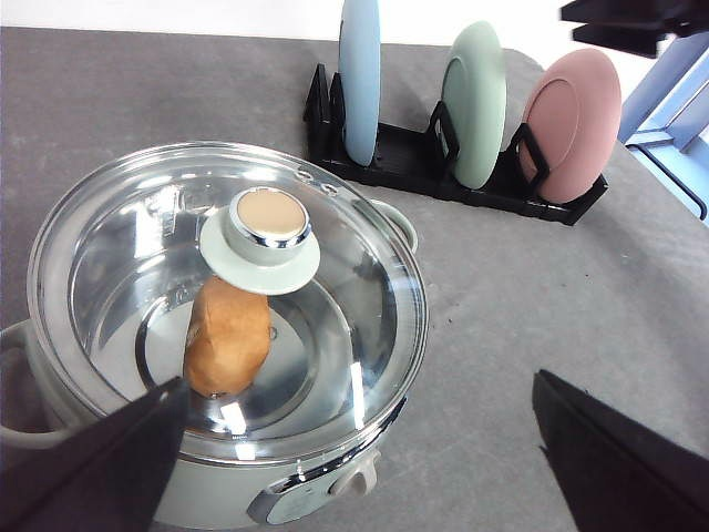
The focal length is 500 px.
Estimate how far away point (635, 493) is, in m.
0.085
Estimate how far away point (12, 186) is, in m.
0.471
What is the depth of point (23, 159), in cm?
49.4
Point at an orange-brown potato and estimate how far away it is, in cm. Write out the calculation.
Location: (227, 346)
Edges: (189, 332), (268, 348)
Apparent span = √((268 − 189)² + (348 − 332)²) = 81 px
Real span ≈ 5.5 cm
Depth = focal length × real span ÷ apparent span = 500 × 5.5 ÷ 81 = 34.0 cm
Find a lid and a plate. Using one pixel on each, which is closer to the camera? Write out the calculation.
Lid: pixel (122, 261), depth ≈ 35.9 cm
Plate: pixel (473, 94), depth ≈ 59.3 cm
Compare the depths: 35.9 < 59.3
Closer to the camera: lid
